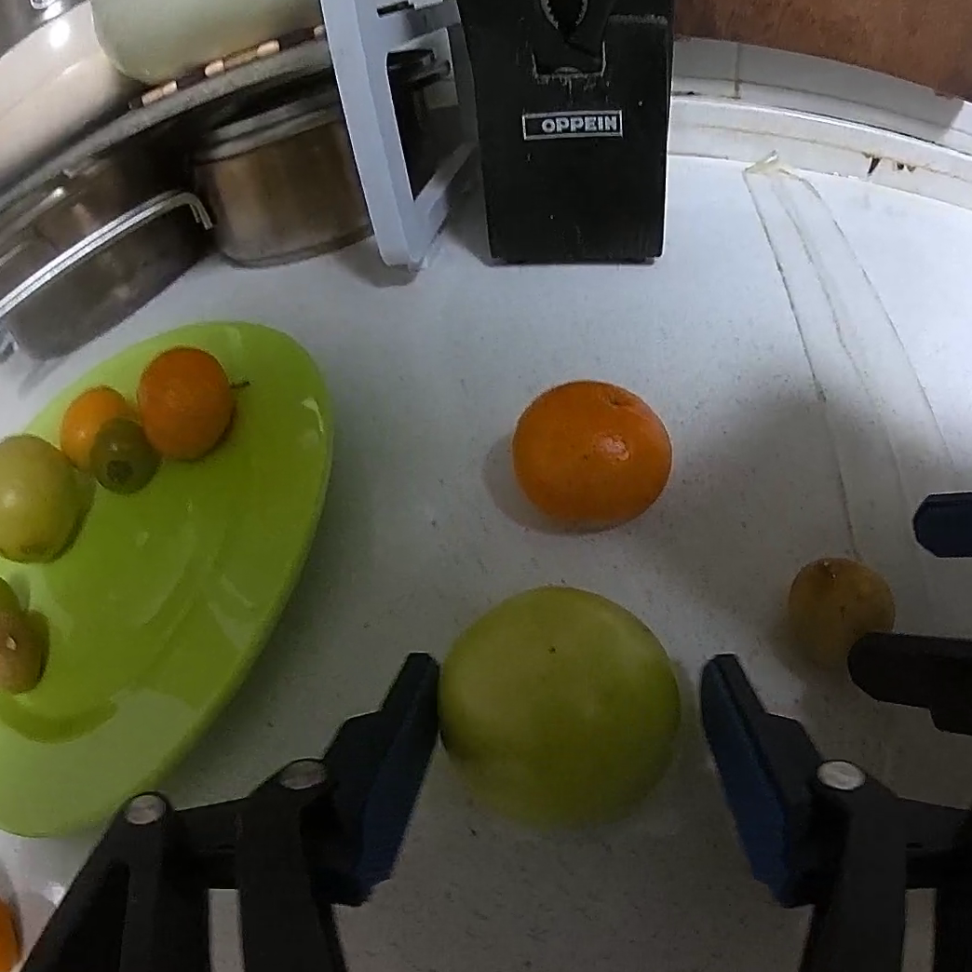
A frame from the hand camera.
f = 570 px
[request] Find the distance between the green apple at (559, 700) and the camera. I need it in inches. A rough figure will do. Digits only.
[reply] 4
[request] What's the range from the camera to the green plate (inches)? A rough figure will do. Digits only.
[reply] 6
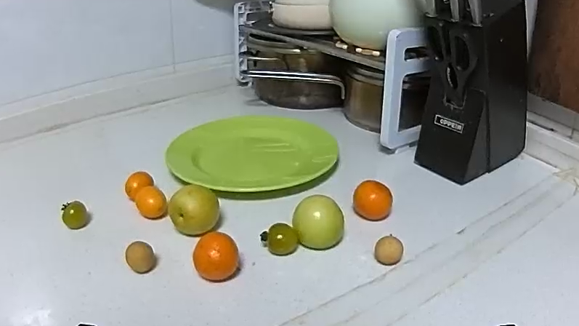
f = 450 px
[request] Find the distance between the green apple at (191, 207) and the camera. I need it in inches. A rough figure will do. Digits only.
[reply] 16
[request] What's the range from the camera to the black knife block (inches)? A rough figure will do. Digits only.
[reply] 20
